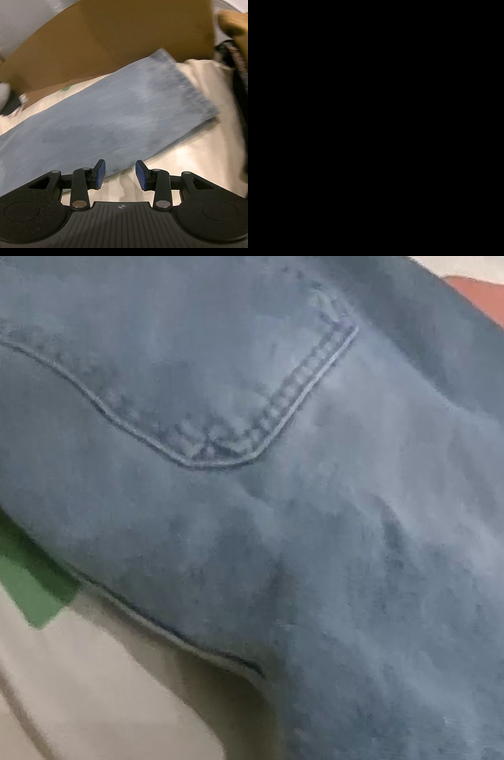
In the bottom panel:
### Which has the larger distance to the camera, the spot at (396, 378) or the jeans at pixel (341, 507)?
spot at (396, 378)

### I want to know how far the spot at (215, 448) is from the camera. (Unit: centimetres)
20.9

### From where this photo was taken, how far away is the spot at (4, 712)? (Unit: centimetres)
15.0

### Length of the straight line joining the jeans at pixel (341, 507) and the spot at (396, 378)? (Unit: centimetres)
8.7

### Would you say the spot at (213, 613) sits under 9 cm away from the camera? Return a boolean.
False

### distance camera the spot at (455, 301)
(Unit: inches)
11.6

